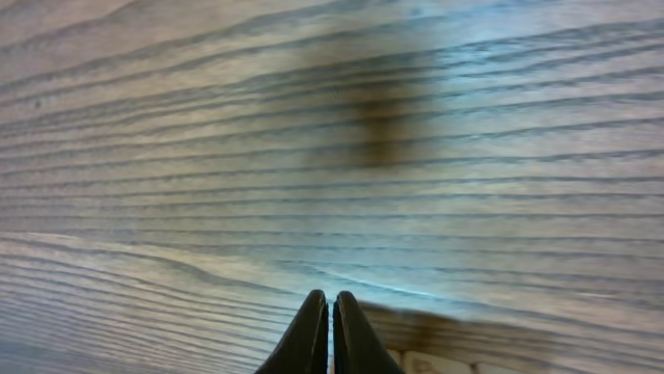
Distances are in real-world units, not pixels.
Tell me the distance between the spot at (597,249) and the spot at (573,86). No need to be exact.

about 6 centimetres

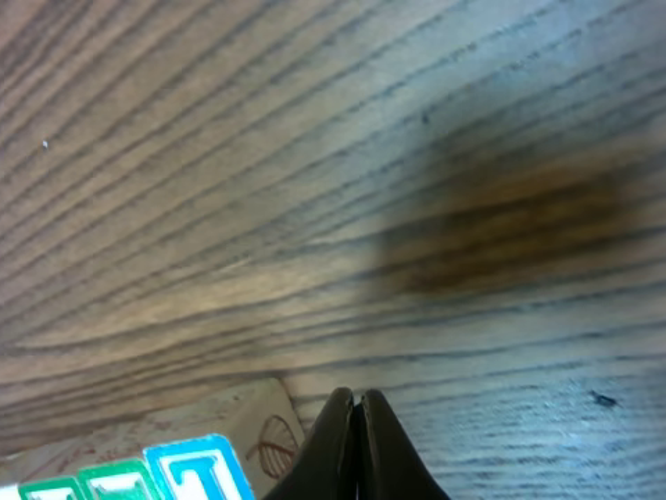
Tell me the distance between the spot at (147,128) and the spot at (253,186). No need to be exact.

about 4 centimetres

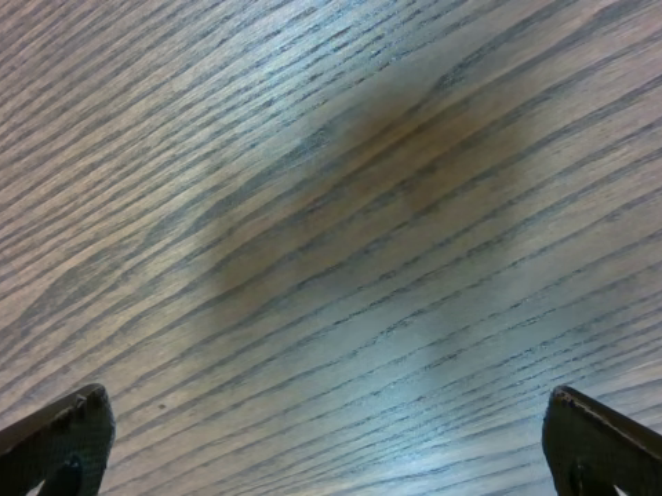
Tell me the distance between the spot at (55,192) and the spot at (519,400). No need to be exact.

about 18 centimetres

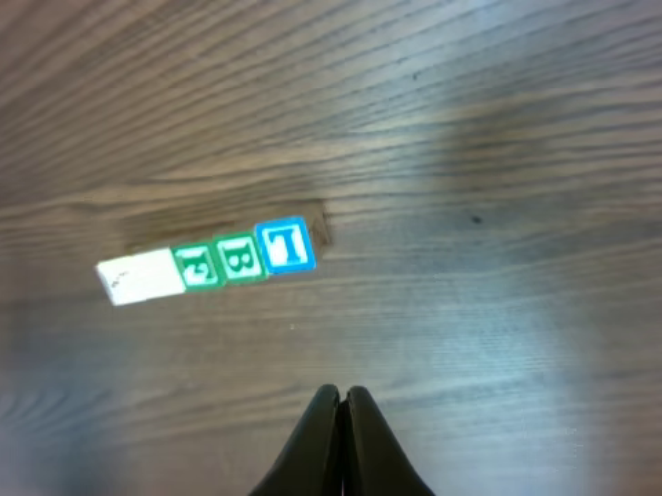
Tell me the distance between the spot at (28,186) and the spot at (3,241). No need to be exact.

about 6 centimetres

